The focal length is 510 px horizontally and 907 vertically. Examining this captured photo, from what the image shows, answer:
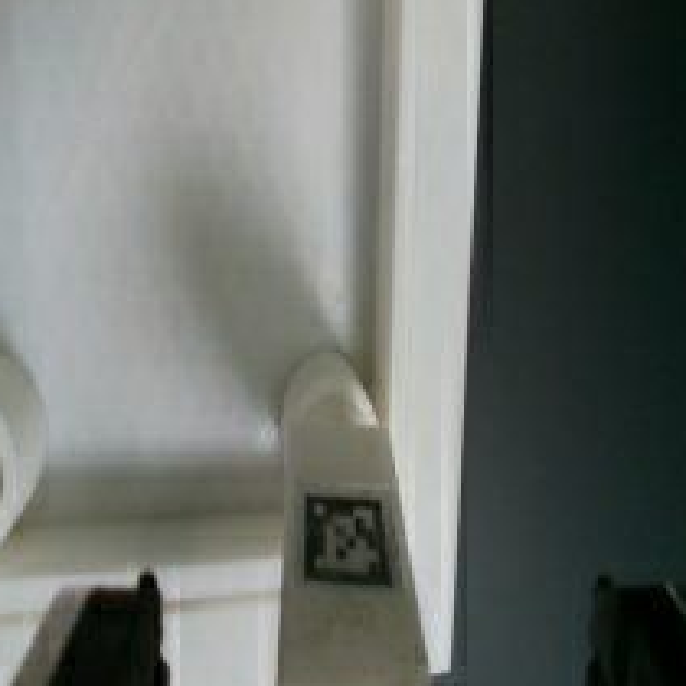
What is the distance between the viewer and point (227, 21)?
0.178 m

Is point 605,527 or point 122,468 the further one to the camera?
point 605,527

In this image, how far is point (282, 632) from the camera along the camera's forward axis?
10.8 centimetres

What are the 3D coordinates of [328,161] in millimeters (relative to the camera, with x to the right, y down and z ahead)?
(-5, -38, 190)

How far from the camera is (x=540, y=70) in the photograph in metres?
0.204

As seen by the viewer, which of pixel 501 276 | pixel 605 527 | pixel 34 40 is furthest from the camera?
pixel 605 527

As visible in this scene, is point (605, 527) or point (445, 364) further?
point (605, 527)

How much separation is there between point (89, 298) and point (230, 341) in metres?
0.048

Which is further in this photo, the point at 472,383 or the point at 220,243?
the point at 472,383

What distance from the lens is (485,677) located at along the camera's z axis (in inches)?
9.03

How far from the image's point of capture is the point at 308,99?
0.186 m

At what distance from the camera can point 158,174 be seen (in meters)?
0.178

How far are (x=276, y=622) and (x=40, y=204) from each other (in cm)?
11.1

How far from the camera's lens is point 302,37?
18.3 centimetres

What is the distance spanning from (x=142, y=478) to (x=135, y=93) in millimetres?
76

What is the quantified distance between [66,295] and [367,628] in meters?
0.127

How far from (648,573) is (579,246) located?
9.6 cm

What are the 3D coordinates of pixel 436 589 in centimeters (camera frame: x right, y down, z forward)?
(3.4, 5.0, 18.7)

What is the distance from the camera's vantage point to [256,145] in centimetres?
18.4

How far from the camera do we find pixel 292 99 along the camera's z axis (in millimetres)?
185

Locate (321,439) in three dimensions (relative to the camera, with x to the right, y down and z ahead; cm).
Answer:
(-0.6, 1.6, 15.0)

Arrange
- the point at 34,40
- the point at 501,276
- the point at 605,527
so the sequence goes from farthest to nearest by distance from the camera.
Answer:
the point at 605,527 → the point at 501,276 → the point at 34,40

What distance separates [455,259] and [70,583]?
5.43 inches
